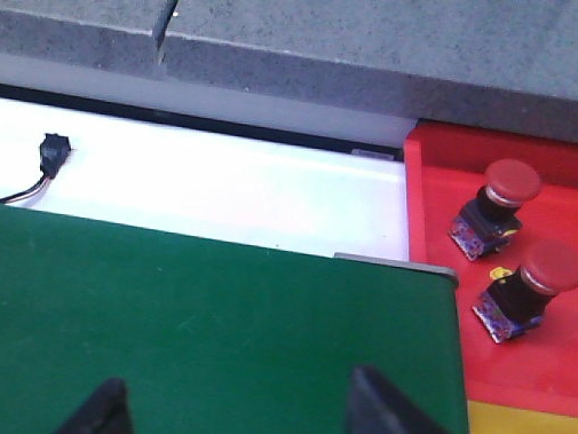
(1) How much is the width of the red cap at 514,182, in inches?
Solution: 1.3 inches.
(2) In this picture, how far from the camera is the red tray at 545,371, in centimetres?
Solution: 39.1 centimetres.
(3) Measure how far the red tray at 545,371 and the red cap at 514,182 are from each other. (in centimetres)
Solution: 13.2 centimetres.
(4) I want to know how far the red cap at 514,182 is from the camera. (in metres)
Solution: 0.391 metres.
